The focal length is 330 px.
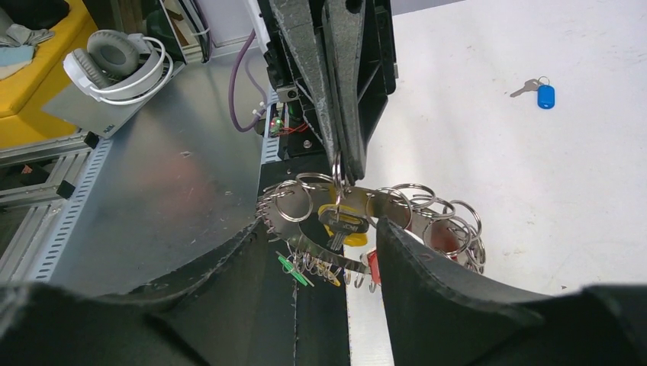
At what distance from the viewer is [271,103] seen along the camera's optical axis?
620 millimetres

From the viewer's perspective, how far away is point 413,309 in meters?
0.088

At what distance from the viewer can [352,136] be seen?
15.2 centimetres

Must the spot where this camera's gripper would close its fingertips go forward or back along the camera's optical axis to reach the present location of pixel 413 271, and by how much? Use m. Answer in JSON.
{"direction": "back", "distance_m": 0.062}

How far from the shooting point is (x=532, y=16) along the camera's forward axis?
0.591 m

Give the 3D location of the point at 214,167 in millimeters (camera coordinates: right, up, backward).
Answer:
(-186, 31, -558)

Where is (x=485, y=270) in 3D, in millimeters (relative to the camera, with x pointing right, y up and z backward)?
(182, -95, -368)

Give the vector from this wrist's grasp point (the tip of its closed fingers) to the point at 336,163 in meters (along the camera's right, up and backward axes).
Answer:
(0.007, 0.028, -0.002)

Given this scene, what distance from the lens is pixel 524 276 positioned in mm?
355

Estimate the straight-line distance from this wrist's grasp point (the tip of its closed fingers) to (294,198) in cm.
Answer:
2.8

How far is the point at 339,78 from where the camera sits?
154 mm

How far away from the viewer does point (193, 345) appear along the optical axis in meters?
0.065

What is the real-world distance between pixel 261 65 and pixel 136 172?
330 millimetres

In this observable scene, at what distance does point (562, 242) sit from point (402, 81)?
0.347 meters

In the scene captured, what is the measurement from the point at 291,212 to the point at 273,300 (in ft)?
0.874

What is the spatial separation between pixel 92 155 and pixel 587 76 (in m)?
0.881

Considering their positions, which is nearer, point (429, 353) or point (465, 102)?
point (429, 353)

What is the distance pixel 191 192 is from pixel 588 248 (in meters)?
0.540

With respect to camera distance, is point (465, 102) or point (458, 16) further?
point (458, 16)

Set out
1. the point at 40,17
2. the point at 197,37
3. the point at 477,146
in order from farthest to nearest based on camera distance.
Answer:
the point at 40,17 → the point at 197,37 → the point at 477,146

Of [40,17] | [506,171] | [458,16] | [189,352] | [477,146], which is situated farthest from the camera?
[40,17]

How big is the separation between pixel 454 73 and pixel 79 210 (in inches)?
27.22

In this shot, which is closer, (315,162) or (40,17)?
(315,162)

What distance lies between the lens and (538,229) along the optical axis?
37.9 centimetres

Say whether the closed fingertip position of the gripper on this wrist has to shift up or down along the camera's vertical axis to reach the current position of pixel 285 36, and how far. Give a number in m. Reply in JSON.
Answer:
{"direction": "up", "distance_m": 0.091}

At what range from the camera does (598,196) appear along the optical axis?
1.259ft

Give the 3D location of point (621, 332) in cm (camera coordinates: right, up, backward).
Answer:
(2.8, -1.4, -3.1)
